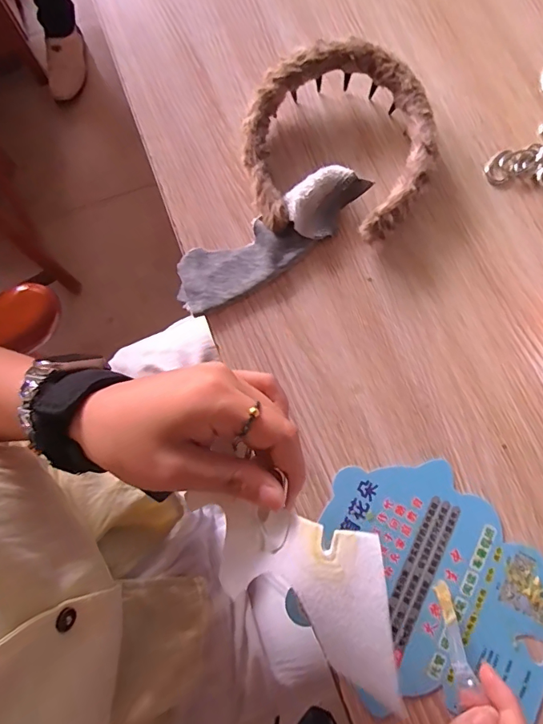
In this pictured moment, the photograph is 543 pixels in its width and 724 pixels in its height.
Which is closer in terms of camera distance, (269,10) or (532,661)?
(532,661)

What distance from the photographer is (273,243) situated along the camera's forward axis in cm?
34.6

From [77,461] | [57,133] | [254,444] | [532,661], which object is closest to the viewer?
[254,444]

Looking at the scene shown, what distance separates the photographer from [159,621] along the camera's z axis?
0.364 m

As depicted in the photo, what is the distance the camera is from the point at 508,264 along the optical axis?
353mm

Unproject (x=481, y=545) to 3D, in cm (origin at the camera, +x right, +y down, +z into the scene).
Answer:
(14.6, 12.7, 30.9)

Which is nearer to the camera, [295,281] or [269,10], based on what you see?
[295,281]

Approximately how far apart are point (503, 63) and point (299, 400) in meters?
0.354

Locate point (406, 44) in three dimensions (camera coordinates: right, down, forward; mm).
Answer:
(124, -291, 407)

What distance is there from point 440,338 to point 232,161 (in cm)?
22.6

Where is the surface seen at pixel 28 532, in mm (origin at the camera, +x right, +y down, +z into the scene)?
(-141, 99, 258)

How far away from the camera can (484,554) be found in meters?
0.308

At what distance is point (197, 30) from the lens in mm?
406

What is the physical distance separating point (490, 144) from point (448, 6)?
0.151m

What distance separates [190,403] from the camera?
203mm

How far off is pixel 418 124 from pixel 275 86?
11.8 centimetres

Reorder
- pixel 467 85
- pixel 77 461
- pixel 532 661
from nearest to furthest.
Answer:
pixel 77 461
pixel 532 661
pixel 467 85

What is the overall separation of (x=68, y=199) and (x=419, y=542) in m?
1.349

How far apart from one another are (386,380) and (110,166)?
1272 mm

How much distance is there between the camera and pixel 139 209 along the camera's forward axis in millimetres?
1316

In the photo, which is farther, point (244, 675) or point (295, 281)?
point (244, 675)

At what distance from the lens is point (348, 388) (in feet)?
1.093

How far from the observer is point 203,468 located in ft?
0.673
